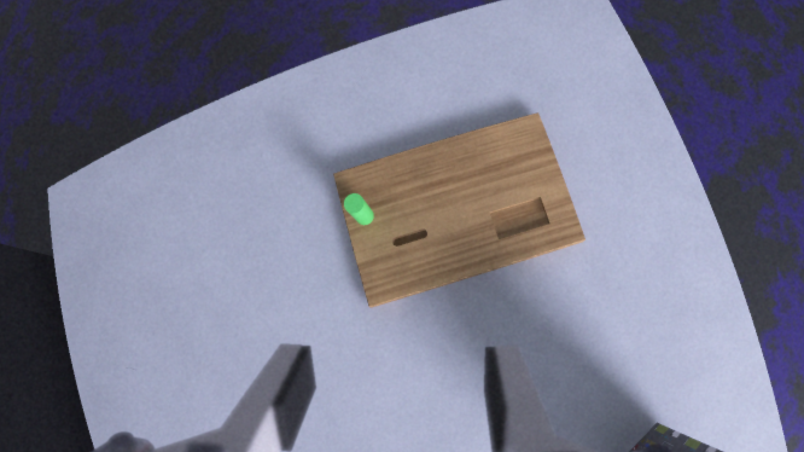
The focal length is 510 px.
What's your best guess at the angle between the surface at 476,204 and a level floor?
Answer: approximately 0°
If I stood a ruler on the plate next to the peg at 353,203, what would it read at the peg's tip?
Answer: approximately 3.5 cm
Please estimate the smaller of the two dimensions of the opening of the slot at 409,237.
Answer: approximately 0.7 cm
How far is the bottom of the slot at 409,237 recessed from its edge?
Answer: approximately 0.6 cm
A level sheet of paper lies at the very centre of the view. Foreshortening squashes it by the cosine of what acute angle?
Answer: approximately 14°
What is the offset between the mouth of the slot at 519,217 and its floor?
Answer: approximately 0.5 cm
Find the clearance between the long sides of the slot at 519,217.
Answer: approximately 2.0 cm
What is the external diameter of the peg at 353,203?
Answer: approximately 1.3 cm
